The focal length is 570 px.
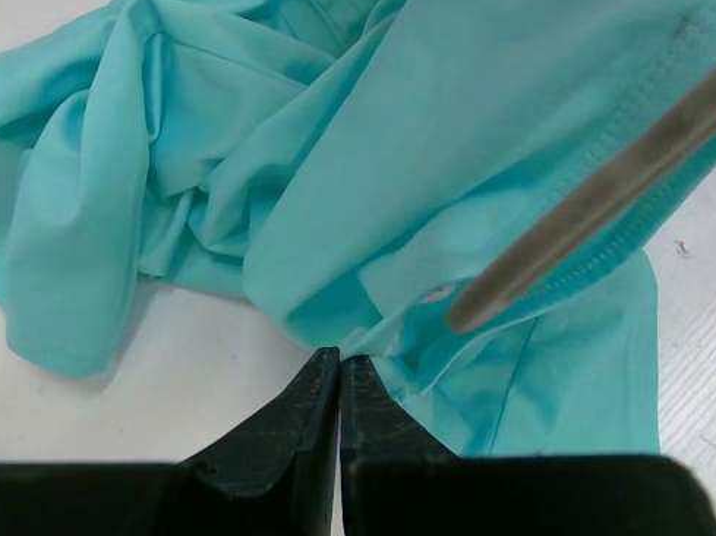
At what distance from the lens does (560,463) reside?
0.033 m

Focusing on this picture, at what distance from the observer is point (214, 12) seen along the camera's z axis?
29.0 centimetres

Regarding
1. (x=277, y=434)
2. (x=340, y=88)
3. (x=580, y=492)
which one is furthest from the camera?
(x=340, y=88)

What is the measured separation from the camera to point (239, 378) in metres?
0.316

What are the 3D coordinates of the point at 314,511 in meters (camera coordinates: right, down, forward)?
(-0.007, 0.040, 0.091)

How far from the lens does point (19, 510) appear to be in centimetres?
3.1

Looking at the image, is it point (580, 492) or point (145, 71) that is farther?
point (145, 71)

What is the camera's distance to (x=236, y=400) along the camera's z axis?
0.314 meters

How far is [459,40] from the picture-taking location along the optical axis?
0.676 ft

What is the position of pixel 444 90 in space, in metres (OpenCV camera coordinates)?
(0.030, -0.062, 0.204)

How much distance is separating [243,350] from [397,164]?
0.520ft

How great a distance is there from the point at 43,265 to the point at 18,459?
126 millimetres

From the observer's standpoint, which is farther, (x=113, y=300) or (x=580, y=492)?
(x=113, y=300)

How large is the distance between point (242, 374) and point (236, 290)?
46 millimetres

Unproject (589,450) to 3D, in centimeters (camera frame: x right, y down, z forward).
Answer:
(11.0, 8.7, 26.6)

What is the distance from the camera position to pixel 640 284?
281 mm

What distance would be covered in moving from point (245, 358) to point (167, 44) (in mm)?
167

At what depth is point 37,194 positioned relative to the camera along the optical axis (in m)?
0.280

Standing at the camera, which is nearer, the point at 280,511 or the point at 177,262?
the point at 280,511

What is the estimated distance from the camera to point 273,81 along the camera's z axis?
0.284 metres

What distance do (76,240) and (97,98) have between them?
0.069 m

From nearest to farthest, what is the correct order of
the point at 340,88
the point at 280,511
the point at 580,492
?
the point at 580,492
the point at 280,511
the point at 340,88

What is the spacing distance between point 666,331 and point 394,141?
0.188m
